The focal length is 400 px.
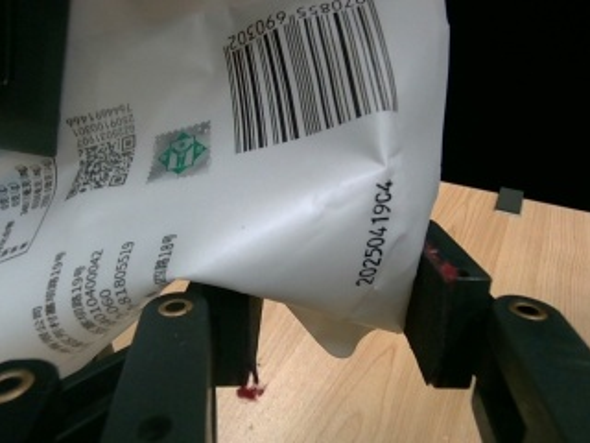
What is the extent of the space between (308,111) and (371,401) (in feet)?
0.569

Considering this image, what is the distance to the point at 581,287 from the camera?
0.276 metres

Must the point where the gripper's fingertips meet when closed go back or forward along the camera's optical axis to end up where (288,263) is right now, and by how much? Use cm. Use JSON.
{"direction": "back", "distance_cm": 4.1}

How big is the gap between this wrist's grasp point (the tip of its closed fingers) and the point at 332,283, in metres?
0.038

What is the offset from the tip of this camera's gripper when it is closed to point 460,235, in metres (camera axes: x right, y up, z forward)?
(0.126, -0.005, 0.214)

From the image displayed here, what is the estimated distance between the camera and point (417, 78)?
0.070m

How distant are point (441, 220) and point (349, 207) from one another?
0.984 ft

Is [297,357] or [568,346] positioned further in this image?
[297,357]

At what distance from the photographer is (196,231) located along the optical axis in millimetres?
78

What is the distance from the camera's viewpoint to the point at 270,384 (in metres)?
0.211

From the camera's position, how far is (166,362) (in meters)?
0.057

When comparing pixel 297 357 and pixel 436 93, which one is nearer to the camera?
pixel 436 93

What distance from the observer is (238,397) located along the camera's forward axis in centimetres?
20.5

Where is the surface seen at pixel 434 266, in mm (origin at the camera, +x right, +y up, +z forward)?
(26, -8, 76)

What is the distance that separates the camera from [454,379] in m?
0.077

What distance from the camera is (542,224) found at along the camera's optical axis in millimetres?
340

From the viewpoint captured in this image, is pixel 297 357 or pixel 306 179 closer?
pixel 306 179

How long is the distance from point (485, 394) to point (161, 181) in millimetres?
77

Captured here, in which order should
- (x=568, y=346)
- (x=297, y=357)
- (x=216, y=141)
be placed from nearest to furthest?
(x=568, y=346)
(x=216, y=141)
(x=297, y=357)

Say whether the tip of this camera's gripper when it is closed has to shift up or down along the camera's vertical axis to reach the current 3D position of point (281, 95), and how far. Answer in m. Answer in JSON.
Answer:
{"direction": "up", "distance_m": 0.031}

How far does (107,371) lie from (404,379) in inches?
7.25

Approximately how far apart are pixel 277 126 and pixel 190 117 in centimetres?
2.1

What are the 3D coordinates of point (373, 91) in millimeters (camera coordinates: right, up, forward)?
(13, 22, 69)

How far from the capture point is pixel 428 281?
0.255 feet

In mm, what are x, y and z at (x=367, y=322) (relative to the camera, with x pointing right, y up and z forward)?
(15, -21, 84)

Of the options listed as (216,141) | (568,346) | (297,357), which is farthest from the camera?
(297,357)
